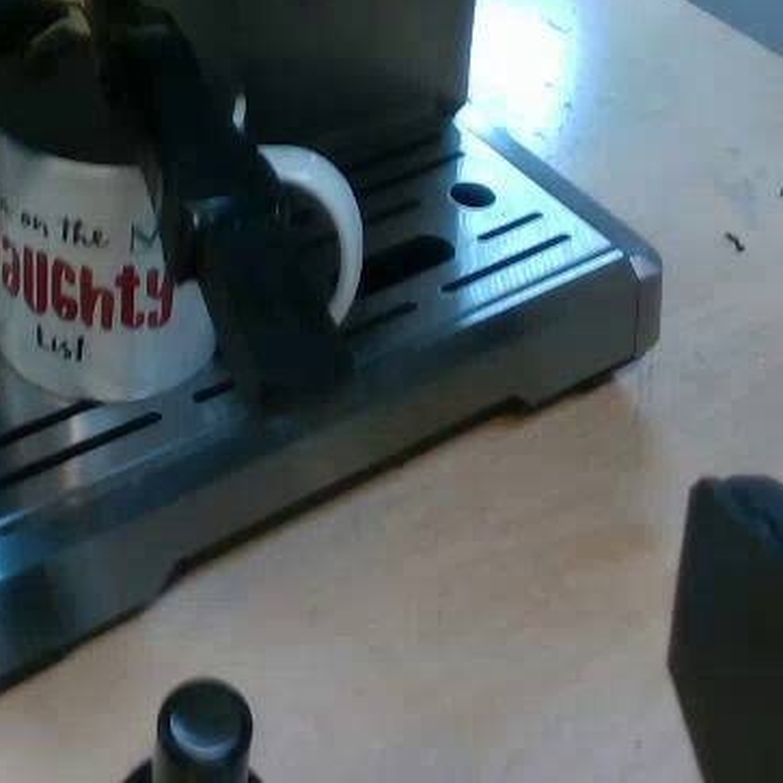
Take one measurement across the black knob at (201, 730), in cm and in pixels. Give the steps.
Real size: about 2.5 cm
Edge pixels: (156, 730), (253, 730)
Size in the image = 253 - 156 = 97 px
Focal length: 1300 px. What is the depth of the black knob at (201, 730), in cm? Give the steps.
Distance from the camera = focal length * real size / size in the image = 1300 * 2.5 / 97 = 33.5 cm
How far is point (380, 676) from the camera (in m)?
0.423
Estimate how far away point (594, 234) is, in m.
0.514
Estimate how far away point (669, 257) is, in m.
0.600
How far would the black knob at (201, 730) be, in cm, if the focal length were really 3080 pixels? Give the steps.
Distance from the camera = focal length * real size / size in the image = 3080 * 2.5 / 97 = 79.4 cm
